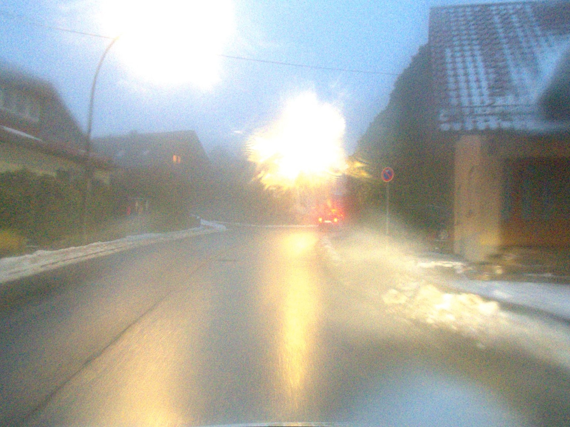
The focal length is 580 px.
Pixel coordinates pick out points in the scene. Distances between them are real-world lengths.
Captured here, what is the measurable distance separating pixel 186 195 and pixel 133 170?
3465 mm

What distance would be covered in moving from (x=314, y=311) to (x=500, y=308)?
271 cm

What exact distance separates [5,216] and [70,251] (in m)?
3.28

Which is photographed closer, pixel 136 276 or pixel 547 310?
pixel 547 310

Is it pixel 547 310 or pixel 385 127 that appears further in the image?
pixel 385 127

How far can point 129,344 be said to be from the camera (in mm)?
6616

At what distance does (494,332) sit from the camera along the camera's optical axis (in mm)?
7008

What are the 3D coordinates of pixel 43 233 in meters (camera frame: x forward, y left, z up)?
(17.58, 7.39, -0.58)

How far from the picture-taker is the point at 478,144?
47.1ft

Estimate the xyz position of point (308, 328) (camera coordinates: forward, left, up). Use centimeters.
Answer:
(763, -31, -146)

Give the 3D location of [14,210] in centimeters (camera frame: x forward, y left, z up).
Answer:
(1527, 720, 8)

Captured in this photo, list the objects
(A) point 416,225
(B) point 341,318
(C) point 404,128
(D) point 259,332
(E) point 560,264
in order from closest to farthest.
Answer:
(D) point 259,332, (B) point 341,318, (E) point 560,264, (A) point 416,225, (C) point 404,128

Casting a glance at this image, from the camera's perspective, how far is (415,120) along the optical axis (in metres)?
27.3

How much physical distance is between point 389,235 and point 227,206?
38.5 metres

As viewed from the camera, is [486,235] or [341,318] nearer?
[341,318]

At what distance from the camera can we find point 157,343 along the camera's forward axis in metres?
6.69

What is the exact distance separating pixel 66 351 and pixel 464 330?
4.86 metres

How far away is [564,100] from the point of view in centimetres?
1217

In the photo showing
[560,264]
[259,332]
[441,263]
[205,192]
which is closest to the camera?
[259,332]

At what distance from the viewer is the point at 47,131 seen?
22.4 metres

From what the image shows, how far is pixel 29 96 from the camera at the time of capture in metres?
21.7

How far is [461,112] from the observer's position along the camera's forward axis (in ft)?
40.0

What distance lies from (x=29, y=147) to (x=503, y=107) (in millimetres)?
16223
